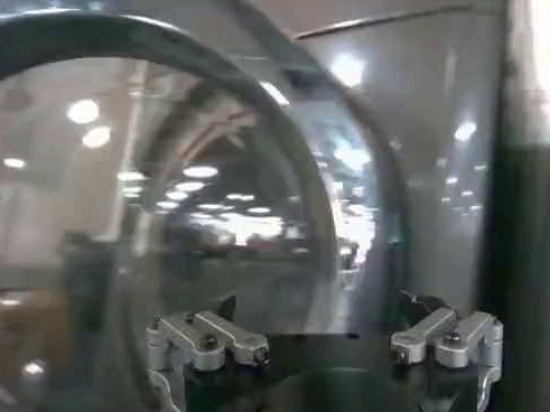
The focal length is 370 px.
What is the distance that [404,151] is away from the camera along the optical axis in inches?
15.58

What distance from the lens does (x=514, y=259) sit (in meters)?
0.328

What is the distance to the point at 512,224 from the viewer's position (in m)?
0.335

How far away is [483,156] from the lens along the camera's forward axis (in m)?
0.359

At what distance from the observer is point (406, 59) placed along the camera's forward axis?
1.329 feet

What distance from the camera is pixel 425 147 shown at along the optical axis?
0.385 meters

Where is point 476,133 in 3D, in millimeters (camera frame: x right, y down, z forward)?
(205, -73, 363)

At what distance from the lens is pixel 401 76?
40.6 centimetres

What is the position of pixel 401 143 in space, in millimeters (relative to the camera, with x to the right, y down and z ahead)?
(139, -68, 399)

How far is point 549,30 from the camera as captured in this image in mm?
326

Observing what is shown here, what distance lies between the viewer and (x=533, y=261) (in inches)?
12.36

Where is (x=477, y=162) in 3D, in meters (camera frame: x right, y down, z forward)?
(0.205, -0.043, 0.360)
